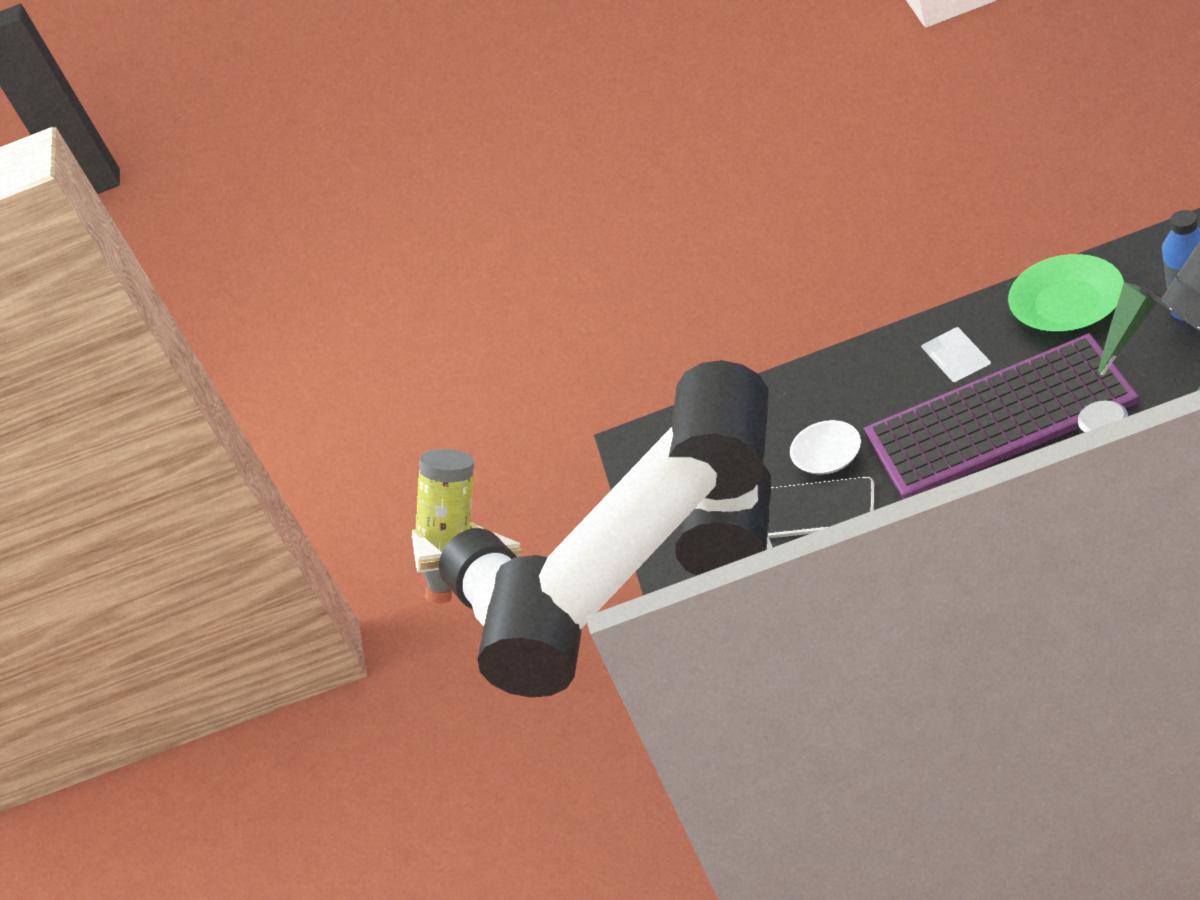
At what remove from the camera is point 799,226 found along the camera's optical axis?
3.656 meters

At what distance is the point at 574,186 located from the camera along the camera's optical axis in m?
3.980

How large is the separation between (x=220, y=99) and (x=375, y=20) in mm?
443

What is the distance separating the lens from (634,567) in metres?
1.895

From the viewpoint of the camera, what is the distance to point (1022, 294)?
93.11 inches

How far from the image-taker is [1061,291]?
2.361 m

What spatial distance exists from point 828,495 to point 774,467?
98 millimetres

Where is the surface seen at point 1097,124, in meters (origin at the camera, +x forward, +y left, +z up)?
(3.600, -0.963, 0.630)

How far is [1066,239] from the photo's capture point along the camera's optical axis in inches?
133.78

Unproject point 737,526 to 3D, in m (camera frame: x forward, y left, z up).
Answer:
(1.955, -0.145, -0.080)

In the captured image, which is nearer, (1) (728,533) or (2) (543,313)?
(1) (728,533)

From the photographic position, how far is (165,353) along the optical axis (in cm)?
265.3

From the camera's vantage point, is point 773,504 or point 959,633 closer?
point 959,633

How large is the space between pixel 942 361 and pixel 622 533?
0.650 metres

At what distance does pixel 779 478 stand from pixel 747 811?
0.643 metres

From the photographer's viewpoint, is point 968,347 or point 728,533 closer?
point 728,533

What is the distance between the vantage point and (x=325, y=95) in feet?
14.978
